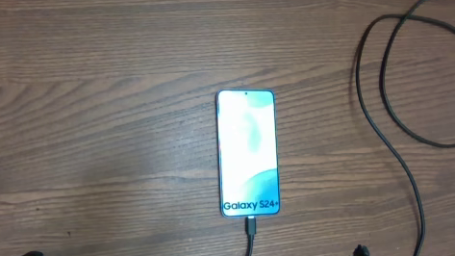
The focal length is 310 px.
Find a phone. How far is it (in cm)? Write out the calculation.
Pixel: (244, 106)
Opposite edges: (245, 91), (250, 215)
Size in the image = √((250 - 245)² + (215 - 91)²) = 124 px
Real size ≈ 15.7 cm
Distance = focal length · real size / size in the image = 310 · 15.7 / 124 = 39.2 cm
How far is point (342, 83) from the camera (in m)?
0.432
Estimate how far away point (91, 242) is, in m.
0.364
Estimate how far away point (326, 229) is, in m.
0.414
